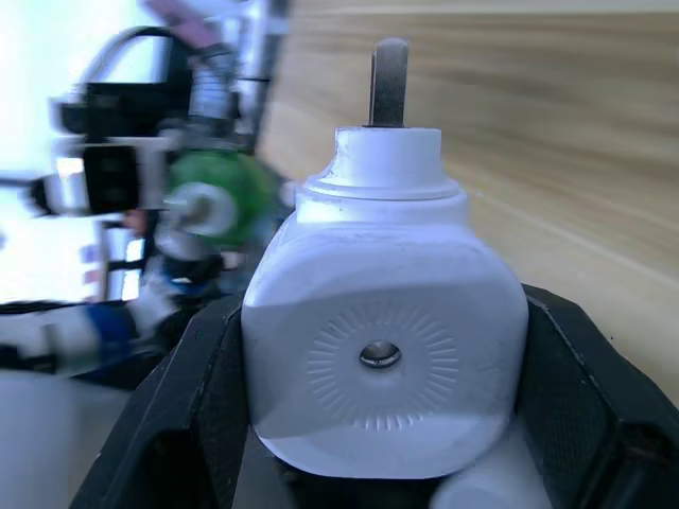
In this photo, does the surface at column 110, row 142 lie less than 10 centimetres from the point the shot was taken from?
No
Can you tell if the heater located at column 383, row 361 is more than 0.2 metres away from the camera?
No
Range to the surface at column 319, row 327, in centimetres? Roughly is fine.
Roughly 8 centimetres.
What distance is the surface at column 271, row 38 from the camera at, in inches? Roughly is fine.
Close to 34 inches.
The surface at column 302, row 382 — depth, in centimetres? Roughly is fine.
8 centimetres.
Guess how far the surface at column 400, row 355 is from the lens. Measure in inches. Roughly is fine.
I'd say 3 inches.
